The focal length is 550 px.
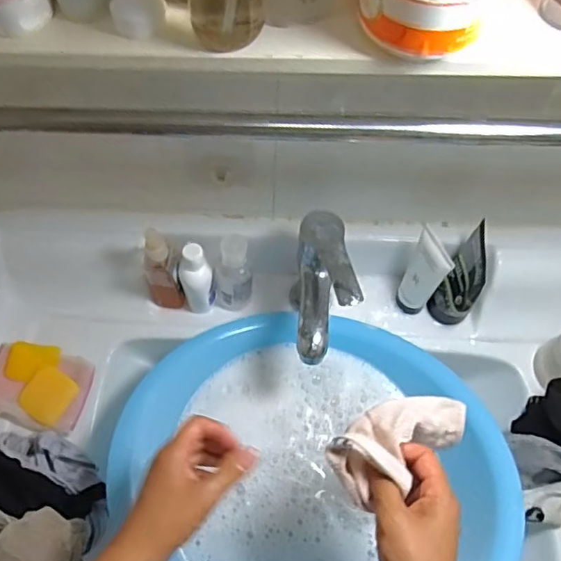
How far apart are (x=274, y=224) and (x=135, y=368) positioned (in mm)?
248

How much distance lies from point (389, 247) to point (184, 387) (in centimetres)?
28.9

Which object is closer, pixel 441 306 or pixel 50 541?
pixel 50 541

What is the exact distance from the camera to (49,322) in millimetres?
648

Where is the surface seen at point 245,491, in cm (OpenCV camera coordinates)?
(-3.8, 22.8, 57.9)

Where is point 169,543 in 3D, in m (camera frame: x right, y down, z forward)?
(-0.079, 0.188, 0.378)

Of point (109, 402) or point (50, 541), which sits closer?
point (50, 541)

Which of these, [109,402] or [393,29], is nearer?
[393,29]

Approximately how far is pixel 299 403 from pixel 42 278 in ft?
1.12

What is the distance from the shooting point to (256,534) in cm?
56.3

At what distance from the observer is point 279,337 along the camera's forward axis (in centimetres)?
64.7

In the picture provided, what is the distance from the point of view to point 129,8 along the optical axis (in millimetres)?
326

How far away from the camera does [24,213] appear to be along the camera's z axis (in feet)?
2.08

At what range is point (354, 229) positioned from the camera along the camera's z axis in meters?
0.65

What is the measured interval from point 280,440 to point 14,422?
307 millimetres

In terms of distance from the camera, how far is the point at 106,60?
33.7 cm

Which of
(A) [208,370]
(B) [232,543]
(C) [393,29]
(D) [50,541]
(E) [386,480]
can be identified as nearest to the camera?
(C) [393,29]

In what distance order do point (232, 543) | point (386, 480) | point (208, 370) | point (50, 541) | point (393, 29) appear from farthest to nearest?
point (208, 370) → point (232, 543) → point (50, 541) → point (386, 480) → point (393, 29)

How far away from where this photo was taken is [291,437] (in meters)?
0.61

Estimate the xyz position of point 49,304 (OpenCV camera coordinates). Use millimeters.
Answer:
(-283, 29, 647)

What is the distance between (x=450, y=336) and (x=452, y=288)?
7.1 centimetres

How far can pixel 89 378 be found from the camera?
0.62 metres

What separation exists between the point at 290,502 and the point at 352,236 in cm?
30.5
